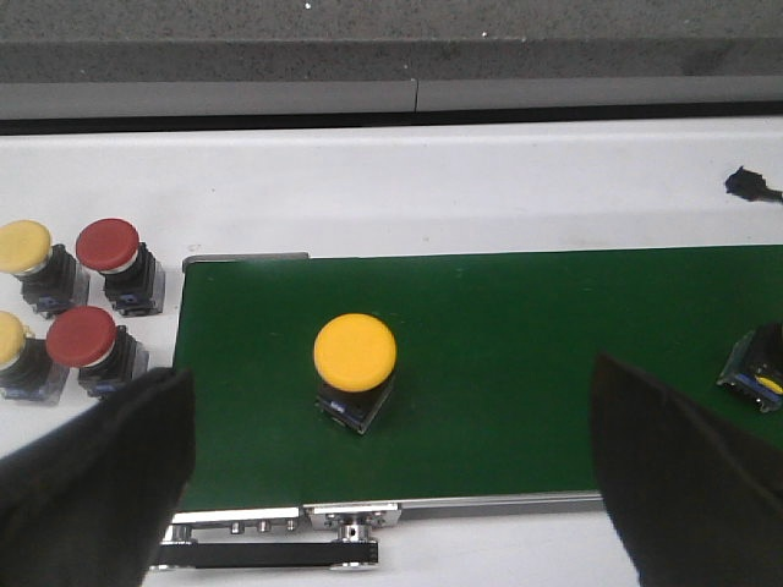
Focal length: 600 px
- Which of these is nearer to the robot's fingertips: the yellow button at (x=355, y=351) or the red button at (x=82, y=333)?
- the yellow button
